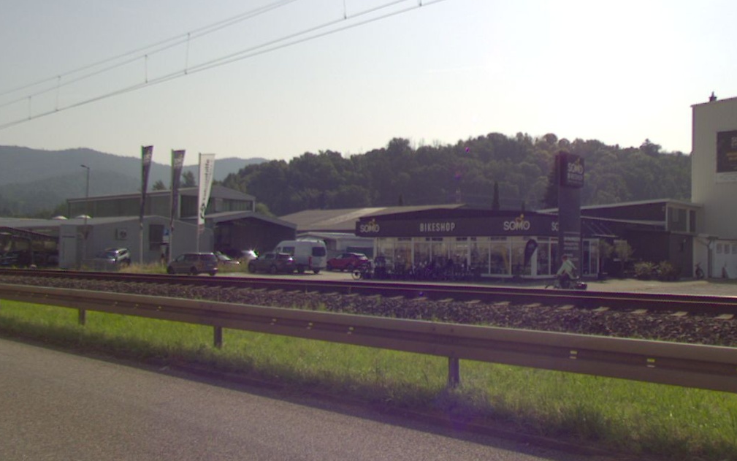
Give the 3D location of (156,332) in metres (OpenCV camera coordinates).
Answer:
(-3.18, 1.50, 11.36)

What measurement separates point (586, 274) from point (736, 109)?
40345 mm

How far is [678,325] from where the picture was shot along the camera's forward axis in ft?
30.7

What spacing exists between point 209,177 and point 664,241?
33512 millimetres

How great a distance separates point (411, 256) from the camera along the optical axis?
4708 cm

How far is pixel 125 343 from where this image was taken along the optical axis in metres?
10.3

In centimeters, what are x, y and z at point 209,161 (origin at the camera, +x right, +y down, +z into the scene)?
(-1197, -510, 5696)

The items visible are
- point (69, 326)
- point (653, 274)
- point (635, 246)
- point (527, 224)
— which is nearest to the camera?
point (69, 326)

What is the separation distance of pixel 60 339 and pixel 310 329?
5270 millimetres

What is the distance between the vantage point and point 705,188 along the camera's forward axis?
58644 millimetres

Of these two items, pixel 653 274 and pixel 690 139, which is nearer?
pixel 653 274

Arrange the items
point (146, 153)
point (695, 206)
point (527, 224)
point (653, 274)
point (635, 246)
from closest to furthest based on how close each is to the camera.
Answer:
point (527, 224) → point (653, 274) → point (635, 246) → point (146, 153) → point (695, 206)

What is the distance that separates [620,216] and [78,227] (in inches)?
1892

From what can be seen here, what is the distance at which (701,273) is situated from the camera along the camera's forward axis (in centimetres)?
5024

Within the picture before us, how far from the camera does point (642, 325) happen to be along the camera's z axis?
9658 mm

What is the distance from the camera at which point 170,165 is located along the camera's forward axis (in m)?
55.8

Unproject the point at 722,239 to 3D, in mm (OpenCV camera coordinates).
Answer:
(26265, 668, 51949)

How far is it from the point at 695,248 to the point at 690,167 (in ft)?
38.3

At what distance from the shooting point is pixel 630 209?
56.1 m

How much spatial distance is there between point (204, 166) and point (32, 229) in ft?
89.5

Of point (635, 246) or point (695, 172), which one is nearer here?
point (635, 246)

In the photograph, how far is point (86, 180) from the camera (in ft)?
191

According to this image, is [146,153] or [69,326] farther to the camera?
[146,153]
